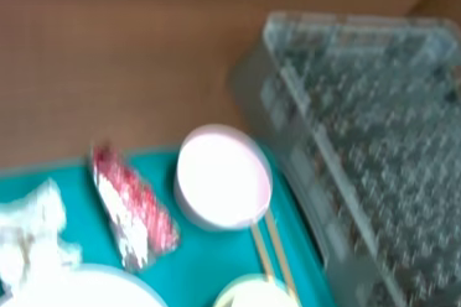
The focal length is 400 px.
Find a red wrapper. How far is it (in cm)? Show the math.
Pixel: (143, 223)
Edge pixels: (118, 155), (154, 258)
Size in the image = √((154 - 118)² + (258 - 155)²) = 109 px
Actual size ≈ 11.1 cm
Distance from the camera = focal length · actual size / size in the image = 400 · 11.1 / 109 = 40.7 cm
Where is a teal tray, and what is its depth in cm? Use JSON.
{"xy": [215, 258], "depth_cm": 47.3}
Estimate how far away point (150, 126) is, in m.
0.501
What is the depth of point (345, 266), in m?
0.496
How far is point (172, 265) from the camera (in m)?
0.445
